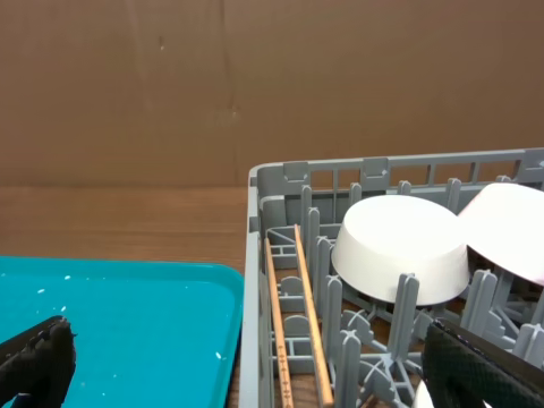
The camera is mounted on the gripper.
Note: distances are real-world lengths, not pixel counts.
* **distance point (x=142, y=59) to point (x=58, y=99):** 0.17m.
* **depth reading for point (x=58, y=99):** 0.60m.
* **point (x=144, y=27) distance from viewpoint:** 0.54m.
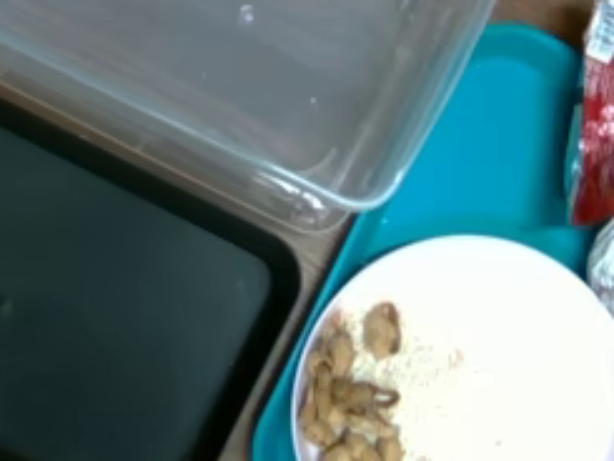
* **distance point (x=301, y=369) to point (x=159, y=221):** 0.11m.
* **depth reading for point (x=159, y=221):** 0.43m.
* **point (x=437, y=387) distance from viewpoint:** 0.44m.
